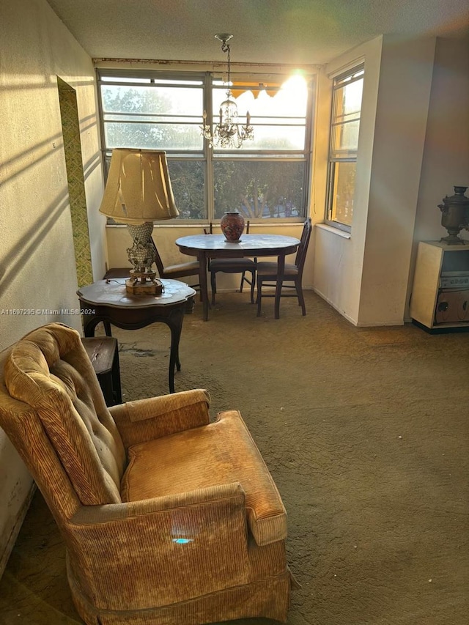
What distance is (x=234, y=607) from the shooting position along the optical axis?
146 cm

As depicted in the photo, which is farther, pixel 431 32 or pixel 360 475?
pixel 431 32

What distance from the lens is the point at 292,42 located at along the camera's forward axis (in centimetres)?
392

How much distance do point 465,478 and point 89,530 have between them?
6.00 ft

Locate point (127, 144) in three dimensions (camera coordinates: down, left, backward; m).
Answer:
(-1.88, 1.20, -5.06)

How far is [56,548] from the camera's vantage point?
1.80 m

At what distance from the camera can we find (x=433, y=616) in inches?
60.8

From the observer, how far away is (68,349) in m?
1.63

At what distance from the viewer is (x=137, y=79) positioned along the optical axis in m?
4.89

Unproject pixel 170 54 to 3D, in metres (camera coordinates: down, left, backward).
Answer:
(-2.56, 0.64, -4.48)

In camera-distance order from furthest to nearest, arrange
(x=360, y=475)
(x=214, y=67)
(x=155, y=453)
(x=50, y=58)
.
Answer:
(x=214, y=67)
(x=50, y=58)
(x=360, y=475)
(x=155, y=453)

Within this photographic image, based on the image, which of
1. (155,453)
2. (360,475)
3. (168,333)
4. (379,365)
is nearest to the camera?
(155,453)

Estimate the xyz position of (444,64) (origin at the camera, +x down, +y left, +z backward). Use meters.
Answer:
(-2.10, -1.78, -3.83)

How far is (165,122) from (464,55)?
9.78 feet

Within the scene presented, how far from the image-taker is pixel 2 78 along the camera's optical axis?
203 centimetres

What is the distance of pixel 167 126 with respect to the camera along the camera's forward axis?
505 cm

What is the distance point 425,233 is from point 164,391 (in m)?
2.84

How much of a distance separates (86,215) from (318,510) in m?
3.13

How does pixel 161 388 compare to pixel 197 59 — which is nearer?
pixel 161 388

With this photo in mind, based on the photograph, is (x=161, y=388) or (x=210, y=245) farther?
(x=210, y=245)

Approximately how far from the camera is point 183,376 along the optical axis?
3242 millimetres

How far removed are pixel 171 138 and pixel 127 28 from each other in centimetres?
155

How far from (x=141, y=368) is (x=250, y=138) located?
244 centimetres
